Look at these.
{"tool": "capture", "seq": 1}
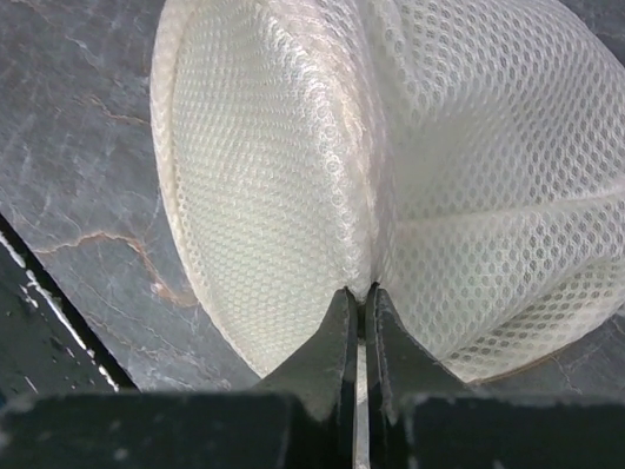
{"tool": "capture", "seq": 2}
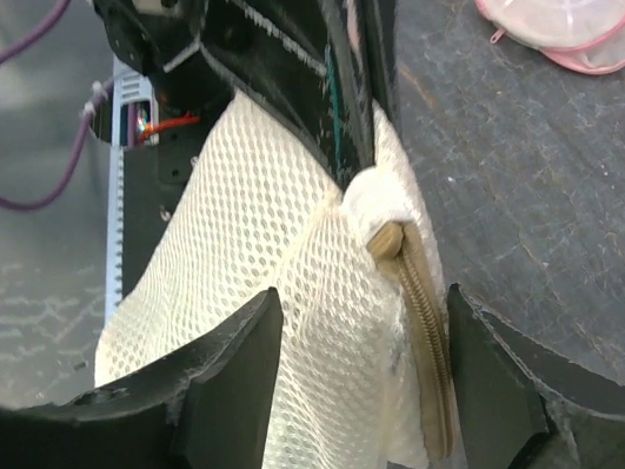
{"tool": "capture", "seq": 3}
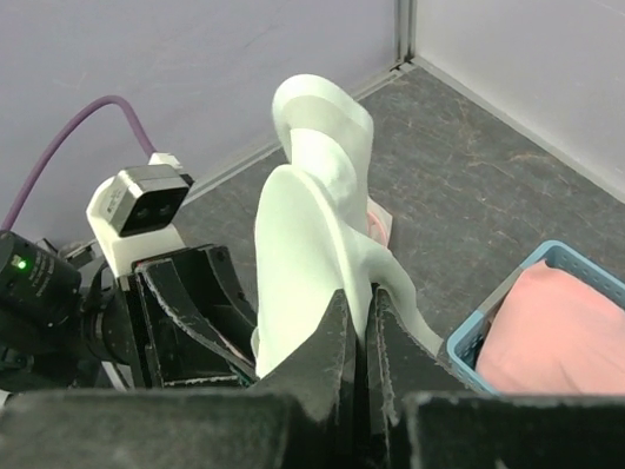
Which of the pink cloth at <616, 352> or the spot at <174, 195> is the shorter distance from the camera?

the spot at <174, 195>

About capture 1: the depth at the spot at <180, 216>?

~212 mm

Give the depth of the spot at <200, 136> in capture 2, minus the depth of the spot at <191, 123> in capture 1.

283 mm

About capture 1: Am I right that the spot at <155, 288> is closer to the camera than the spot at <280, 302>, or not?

no

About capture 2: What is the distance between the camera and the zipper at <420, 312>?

~131 mm

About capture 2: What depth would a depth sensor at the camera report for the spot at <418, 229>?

~127 mm

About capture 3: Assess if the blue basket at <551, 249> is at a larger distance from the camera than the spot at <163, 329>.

yes

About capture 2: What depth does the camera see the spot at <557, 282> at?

~373 mm

